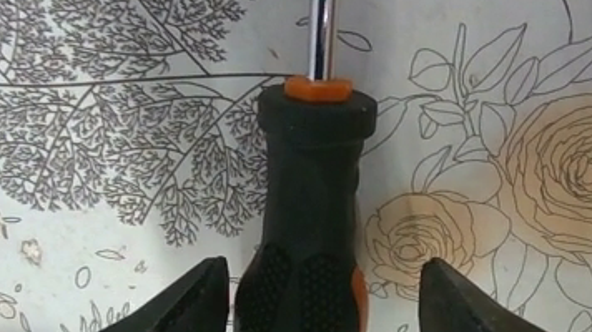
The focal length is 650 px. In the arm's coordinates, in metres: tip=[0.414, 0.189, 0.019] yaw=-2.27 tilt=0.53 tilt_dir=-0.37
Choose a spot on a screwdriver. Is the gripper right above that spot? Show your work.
Screwdriver: pixel (303, 292)
Where the gripper would land: (322, 272)
Gap right in the picture ≈ -0.002 m
Gap up in the picture ≈ 0.002 m
Picture right, in the arm's axes = (cos(yaw), sin(yaw)) = (cos(-2.27), sin(-2.27)) = (-0.644, -0.765)
Picture up, in the arm's axes = (-sin(yaw), cos(yaw)) = (0.765, -0.644)
Move = gap right * picture right + gap up * picture up = -0.002 * (-0.644, -0.765) + 0.002 * (0.765, -0.644) = (0.003, 0.000) m
Target = tip + move = (0.414, 0.189) + (0.003, 0.000) = (0.417, 0.189) m
Distance to move = sqrt(0.003^2 + 0.000^2) = 0.003 m
Lined up (within 0.02 m)? 0.003 < 0.02, so yes
